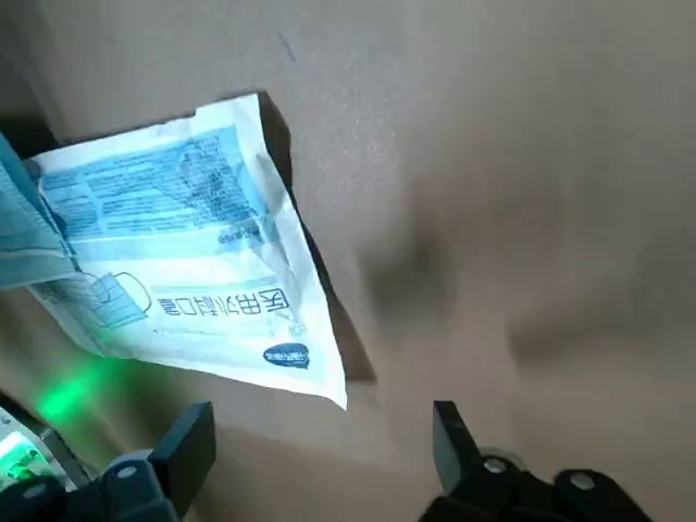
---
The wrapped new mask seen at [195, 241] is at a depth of 0.187 m.
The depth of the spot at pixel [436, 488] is 0.219 m.
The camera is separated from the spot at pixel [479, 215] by 0.130 m.
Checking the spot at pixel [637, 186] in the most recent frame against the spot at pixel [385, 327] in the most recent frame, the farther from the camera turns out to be the spot at pixel [385, 327] in the most recent frame.
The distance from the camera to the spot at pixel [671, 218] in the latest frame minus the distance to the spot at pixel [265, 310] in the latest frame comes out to -0.084 m.
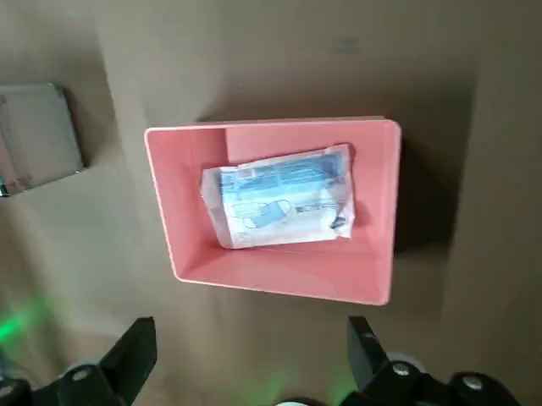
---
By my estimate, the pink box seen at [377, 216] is 0.483 m from the camera.
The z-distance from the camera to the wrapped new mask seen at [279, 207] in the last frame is 0.505 m.
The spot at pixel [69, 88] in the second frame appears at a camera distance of 0.560 m.
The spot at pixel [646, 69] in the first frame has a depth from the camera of 0.095 m.
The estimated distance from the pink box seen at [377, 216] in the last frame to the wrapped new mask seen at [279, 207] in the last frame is 0.145 m.
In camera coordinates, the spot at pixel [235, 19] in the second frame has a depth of 0.437 m.
